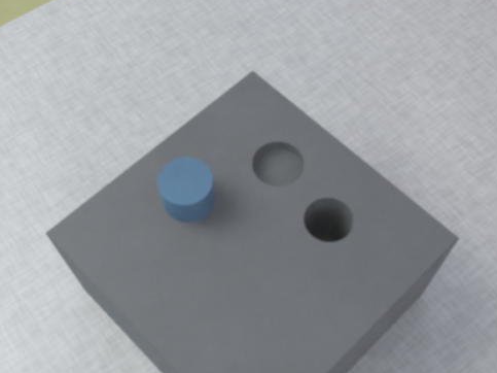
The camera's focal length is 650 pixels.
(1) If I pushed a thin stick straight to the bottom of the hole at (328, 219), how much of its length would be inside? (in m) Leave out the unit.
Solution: 0.039
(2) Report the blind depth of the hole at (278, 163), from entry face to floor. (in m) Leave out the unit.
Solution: 0.006
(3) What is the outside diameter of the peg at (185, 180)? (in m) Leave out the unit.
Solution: 0.024
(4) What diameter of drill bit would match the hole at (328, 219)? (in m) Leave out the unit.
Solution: 0.022
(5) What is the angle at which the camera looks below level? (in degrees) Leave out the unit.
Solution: 60
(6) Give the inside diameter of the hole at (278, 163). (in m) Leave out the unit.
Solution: 0.024
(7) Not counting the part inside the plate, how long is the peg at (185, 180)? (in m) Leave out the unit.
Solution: 0.017
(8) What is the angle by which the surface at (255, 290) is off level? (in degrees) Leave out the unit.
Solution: 0
